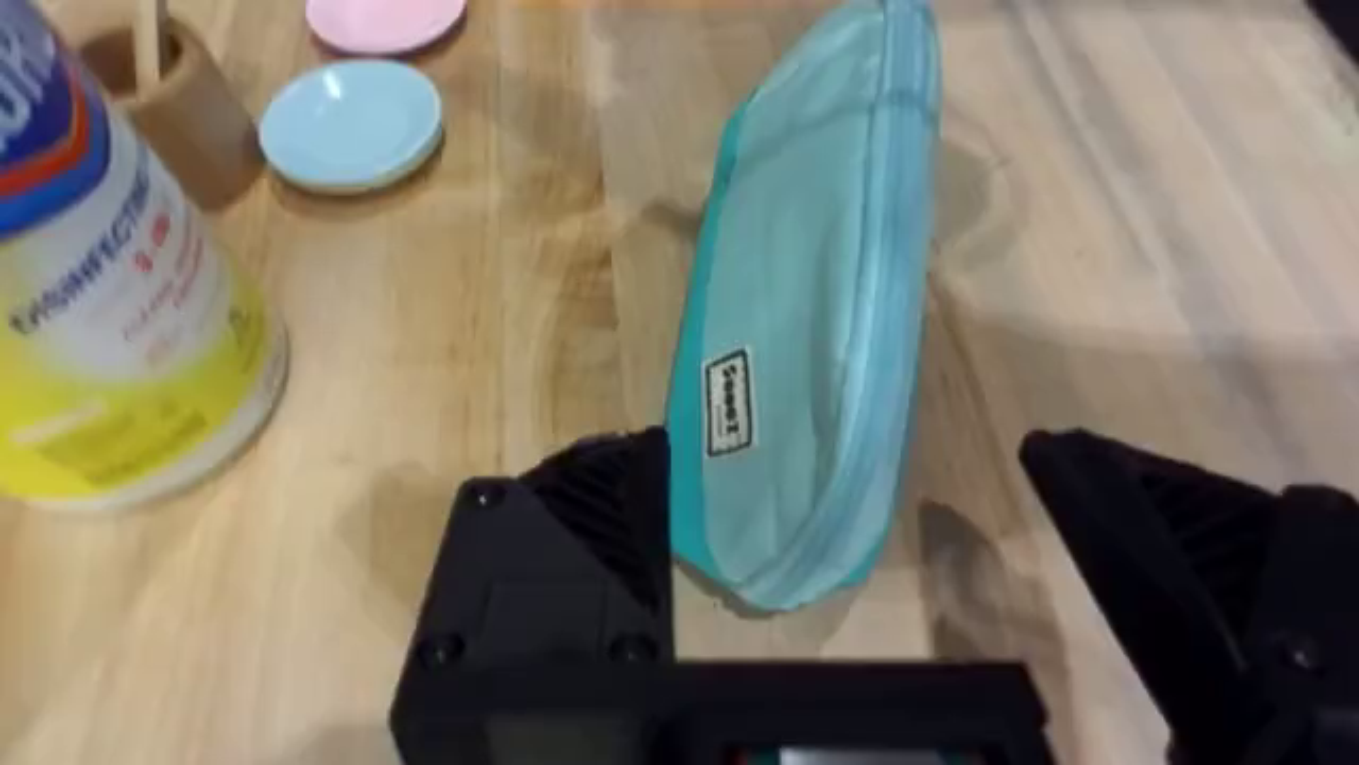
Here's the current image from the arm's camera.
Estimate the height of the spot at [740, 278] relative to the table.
6 cm
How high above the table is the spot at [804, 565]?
6 cm
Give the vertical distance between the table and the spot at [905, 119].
10 cm
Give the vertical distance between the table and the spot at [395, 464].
0 cm
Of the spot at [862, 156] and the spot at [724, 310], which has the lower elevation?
the spot at [724, 310]
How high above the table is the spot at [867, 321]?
10 cm
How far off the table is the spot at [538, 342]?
0 cm
